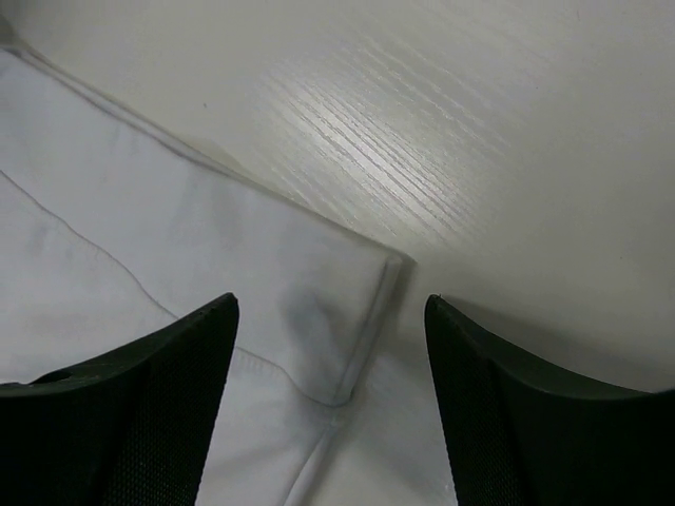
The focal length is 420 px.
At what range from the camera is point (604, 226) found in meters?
0.124

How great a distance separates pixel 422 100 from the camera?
14.4cm

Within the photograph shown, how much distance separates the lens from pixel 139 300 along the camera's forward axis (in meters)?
0.209

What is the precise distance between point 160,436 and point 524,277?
0.113 m

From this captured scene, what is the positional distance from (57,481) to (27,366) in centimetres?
25.5

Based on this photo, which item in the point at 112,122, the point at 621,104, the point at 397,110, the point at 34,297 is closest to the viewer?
the point at 621,104

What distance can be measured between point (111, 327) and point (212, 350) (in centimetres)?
13.4

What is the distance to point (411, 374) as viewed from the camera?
0.507 ft

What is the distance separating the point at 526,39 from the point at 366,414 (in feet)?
0.474

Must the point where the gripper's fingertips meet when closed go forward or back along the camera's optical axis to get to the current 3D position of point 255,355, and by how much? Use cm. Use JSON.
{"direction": "forward", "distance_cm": 3.3}

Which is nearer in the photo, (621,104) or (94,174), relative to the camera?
(621,104)

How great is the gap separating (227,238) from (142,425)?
0.365 ft

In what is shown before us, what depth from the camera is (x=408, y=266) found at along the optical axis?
0.496 ft

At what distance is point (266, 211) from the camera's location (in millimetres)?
174

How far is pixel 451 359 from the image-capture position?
0.353 feet

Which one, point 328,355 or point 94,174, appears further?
point 94,174

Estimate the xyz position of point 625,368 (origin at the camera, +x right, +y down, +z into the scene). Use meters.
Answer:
(0.085, 0.036, 0.125)

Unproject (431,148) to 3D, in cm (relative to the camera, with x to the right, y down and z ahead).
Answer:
(3.0, -3.5, 14.4)

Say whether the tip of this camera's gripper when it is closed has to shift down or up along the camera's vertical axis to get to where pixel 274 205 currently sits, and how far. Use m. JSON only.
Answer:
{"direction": "up", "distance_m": 0.038}

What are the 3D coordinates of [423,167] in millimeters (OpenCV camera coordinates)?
(27, -29, 146)

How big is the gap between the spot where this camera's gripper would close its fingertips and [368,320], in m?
0.019

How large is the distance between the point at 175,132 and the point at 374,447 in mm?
164

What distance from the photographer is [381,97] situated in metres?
0.150

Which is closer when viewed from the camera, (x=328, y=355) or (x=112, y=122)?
(x=328, y=355)

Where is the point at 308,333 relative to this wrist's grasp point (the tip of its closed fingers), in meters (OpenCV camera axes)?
(-0.010, 0.015, 0.021)

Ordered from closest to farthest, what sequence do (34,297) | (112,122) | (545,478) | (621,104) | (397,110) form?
1. (545,478)
2. (621,104)
3. (397,110)
4. (112,122)
5. (34,297)

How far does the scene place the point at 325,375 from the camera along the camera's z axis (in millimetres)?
169
